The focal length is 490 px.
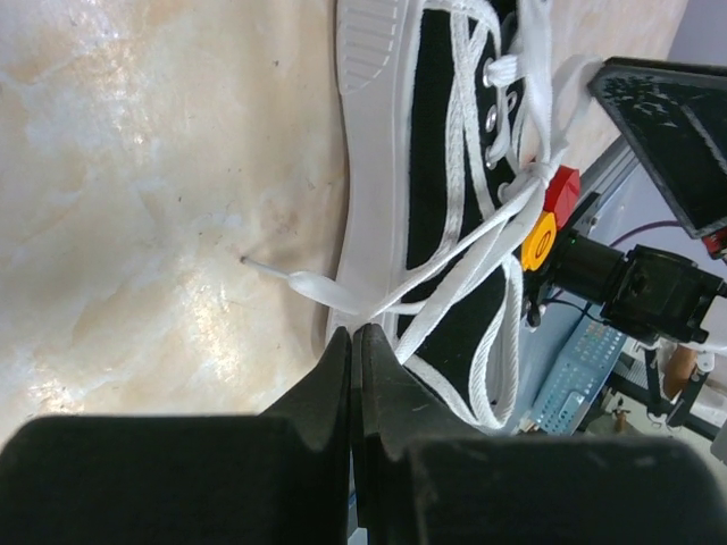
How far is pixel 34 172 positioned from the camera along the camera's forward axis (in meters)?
0.113

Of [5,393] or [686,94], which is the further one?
[686,94]

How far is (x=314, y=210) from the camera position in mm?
199

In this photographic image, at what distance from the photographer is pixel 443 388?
0.208m

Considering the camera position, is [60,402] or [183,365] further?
[183,365]

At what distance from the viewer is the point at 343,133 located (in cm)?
19.2

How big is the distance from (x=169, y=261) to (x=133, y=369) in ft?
0.130

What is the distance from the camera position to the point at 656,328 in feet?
1.494

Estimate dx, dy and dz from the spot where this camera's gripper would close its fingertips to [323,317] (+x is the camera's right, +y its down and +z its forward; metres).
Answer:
(-0.019, 0.003, 0.092)

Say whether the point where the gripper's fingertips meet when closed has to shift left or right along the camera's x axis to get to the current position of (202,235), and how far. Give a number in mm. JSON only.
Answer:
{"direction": "left", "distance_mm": 52}

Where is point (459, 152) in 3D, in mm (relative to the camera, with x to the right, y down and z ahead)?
(31, -39, 161)

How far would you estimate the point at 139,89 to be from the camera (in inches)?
4.84

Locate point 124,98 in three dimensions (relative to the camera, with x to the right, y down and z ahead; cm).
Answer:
(-6.0, -4.4, 12.1)

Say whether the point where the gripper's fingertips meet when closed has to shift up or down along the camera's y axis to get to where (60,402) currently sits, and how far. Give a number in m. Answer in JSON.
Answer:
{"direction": "down", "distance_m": 0.020}

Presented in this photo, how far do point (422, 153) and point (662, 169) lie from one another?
0.118 m

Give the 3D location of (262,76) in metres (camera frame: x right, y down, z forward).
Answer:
(-0.031, -0.060, 0.151)

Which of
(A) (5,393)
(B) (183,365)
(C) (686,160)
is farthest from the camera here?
(C) (686,160)

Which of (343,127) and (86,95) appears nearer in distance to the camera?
(86,95)

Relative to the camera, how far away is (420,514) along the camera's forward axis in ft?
0.105

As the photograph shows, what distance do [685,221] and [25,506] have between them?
0.813 feet

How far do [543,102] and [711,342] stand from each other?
37.7 centimetres

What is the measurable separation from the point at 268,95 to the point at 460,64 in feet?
0.199

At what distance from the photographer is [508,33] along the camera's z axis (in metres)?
0.160

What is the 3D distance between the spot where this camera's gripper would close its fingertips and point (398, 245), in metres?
0.048

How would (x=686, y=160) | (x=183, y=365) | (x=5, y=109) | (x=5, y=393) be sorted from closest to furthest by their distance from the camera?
(x=5, y=109) → (x=5, y=393) → (x=183, y=365) → (x=686, y=160)

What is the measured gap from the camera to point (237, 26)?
0.449 feet

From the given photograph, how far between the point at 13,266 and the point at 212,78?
2.81 inches
